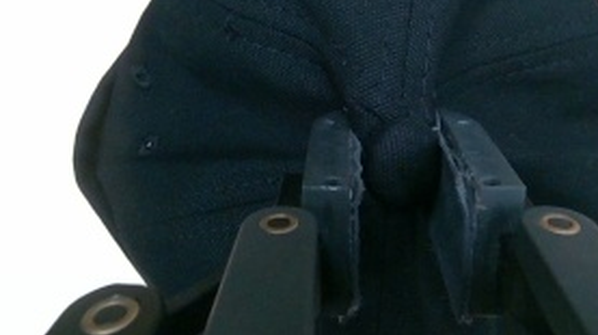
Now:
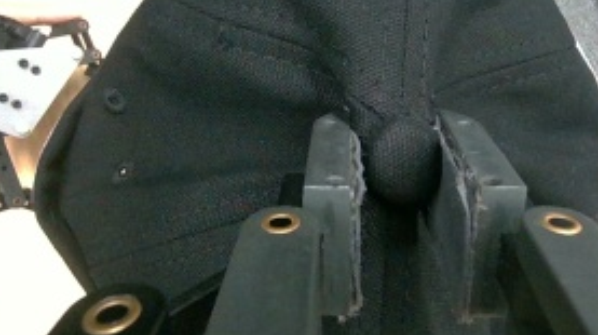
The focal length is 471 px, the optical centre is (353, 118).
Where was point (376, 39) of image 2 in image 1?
moved
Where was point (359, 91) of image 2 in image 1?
moved
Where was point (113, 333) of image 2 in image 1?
on the gripper
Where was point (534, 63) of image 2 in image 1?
moved
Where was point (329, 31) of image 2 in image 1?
moved
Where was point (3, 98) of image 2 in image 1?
out of view
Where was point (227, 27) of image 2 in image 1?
moved
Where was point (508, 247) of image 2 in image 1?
on the gripper
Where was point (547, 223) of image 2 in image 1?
on the gripper
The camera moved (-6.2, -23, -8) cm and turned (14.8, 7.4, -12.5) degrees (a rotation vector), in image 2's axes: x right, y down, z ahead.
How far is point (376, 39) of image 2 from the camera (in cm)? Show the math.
Match in image 1: it moved, so can't triangulate
Depth by eye ≈ 10.4 cm
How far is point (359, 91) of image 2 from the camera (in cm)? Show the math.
Match in image 1: it moved, so can't triangulate
Depth by eye ≈ 10.0 cm
